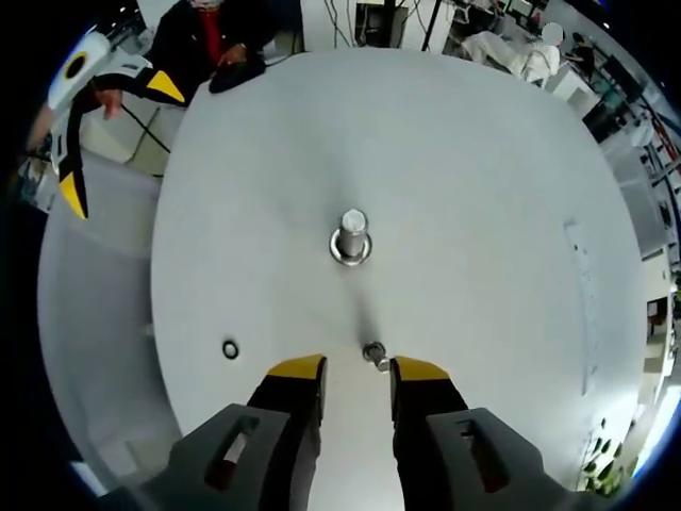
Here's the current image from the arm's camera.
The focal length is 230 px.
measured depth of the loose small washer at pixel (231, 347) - 0.179 meters
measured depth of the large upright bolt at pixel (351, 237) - 0.145 meters
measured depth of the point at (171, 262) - 0.197 meters
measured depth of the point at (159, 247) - 0.201 meters
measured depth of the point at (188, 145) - 0.238 meters
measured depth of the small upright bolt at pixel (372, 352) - 0.172 meters
